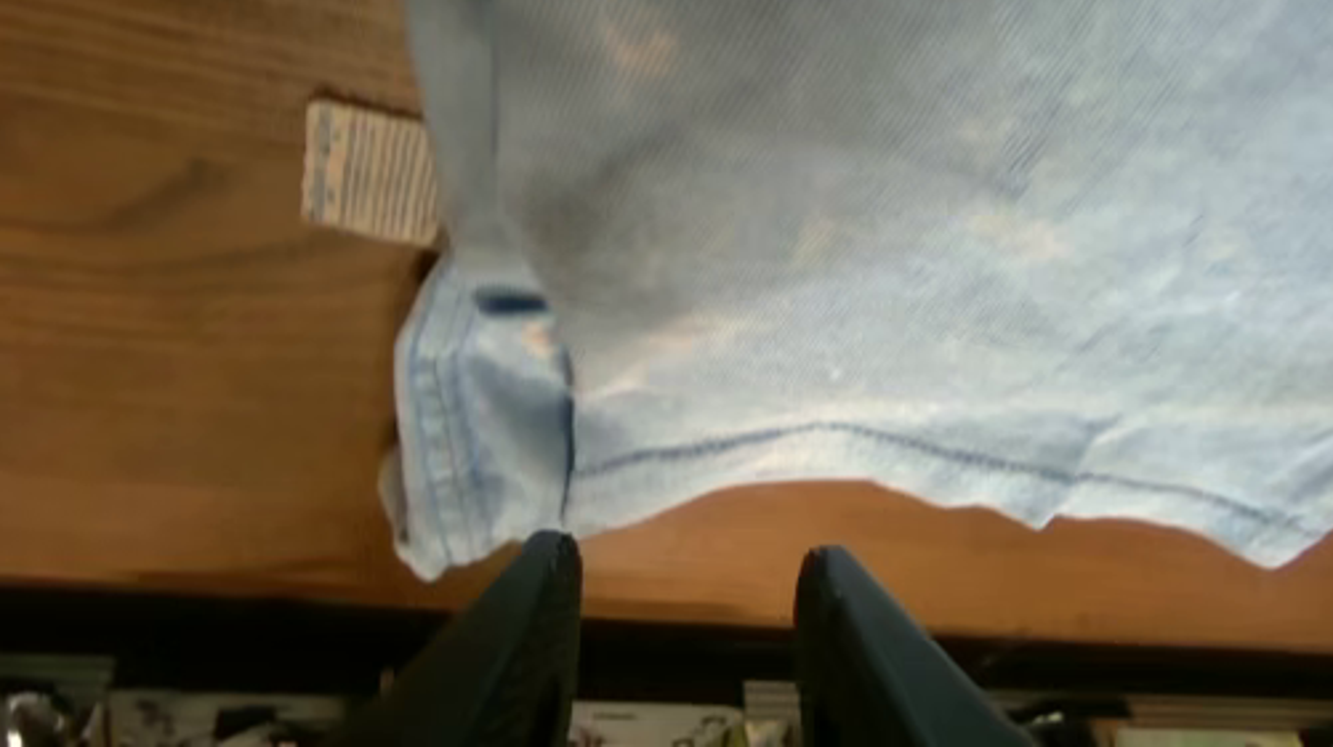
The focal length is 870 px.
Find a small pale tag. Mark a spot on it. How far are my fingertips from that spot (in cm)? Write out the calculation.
Where the fingertips would meet: at (685, 576), depth ≈ 9.5 cm
Small pale tag: at (368, 187), depth ≈ 13.6 cm
Forward = object depth - fingertip depth = 13.6 - 9.5 = 4.1 cm
Right of the fingertips ≈ -5.0 cm
Down from the fingertips ≈ -4.7 cm
Total distance = √(forward² + right² + down²) = √(4.1² + (-5.0)² + (-4.7)²) = 8.0 cm
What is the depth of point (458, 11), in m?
0.111
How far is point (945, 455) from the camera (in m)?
0.197
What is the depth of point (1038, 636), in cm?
33.3
